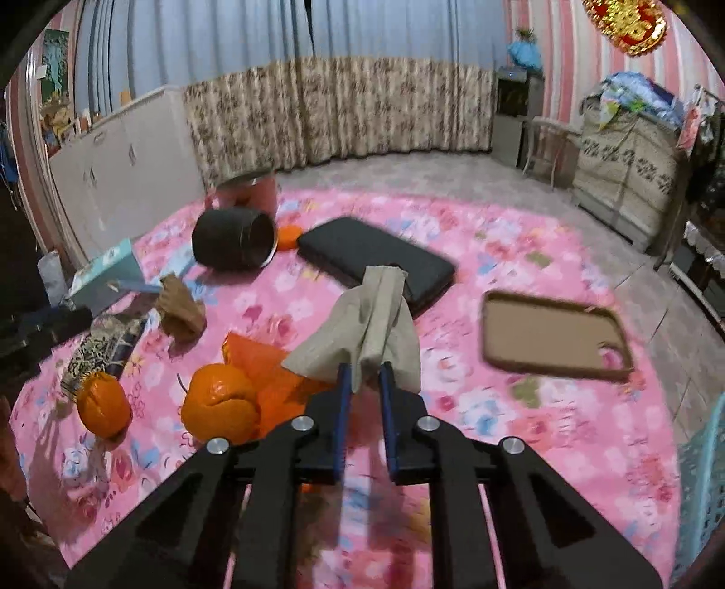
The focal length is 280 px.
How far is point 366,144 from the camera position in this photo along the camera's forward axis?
2.192 metres

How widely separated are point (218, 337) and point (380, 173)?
196.8cm

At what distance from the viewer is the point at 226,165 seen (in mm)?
1847

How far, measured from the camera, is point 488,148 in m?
2.433

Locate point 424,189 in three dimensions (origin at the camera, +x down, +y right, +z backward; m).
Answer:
(-0.689, 0.386, -1.661)

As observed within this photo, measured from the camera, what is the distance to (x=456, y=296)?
0.229 m

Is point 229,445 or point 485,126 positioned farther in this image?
point 485,126

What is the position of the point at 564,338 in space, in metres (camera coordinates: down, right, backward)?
(0.033, 0.163, -0.182)

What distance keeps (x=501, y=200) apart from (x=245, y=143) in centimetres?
191.6

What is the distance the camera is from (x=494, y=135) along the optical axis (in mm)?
2245

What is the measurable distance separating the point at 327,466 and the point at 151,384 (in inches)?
7.57

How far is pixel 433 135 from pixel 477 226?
2505 mm

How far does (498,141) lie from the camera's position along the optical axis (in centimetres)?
222.9

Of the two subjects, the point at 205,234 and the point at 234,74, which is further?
the point at 234,74

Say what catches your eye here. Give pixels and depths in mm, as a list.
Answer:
- beige crumpled tissue (367, 317): 141 mm
- orange peel (254, 362): 165 mm
- tabletop (520, 421): 142 mm

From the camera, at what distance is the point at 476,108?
211.9 cm

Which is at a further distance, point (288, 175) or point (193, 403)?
point (288, 175)

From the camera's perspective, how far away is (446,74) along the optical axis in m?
1.861
